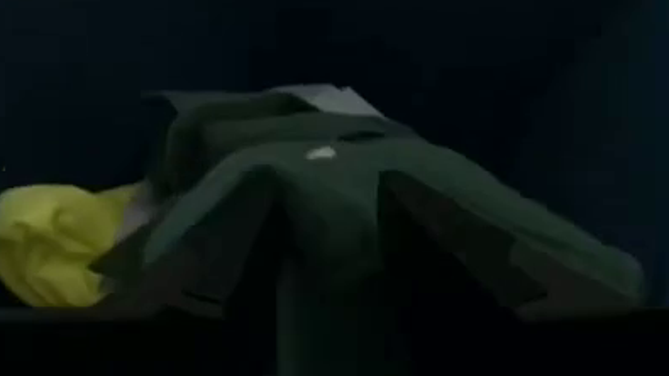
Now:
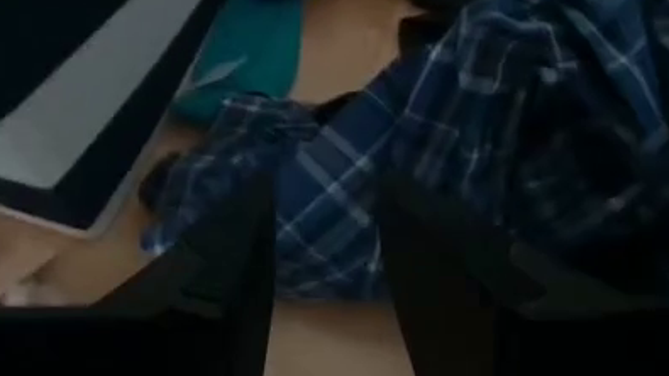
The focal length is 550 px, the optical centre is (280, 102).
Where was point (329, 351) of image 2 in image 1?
out of view
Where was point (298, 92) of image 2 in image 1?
out of view
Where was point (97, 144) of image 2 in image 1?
out of view
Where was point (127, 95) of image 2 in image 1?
out of view
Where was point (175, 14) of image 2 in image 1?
out of view
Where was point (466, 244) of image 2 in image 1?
on the gripper
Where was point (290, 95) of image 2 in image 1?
out of view
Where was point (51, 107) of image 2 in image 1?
out of view
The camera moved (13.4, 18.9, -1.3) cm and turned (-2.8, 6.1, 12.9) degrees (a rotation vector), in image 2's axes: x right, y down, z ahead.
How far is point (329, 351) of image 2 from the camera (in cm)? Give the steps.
Match in image 1: out of view, so can't triangulate
Depth by eye ≈ 28.6 cm
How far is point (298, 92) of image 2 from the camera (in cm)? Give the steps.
Match in image 1: out of view, so can't triangulate
Depth by eye ≈ 39.0 cm
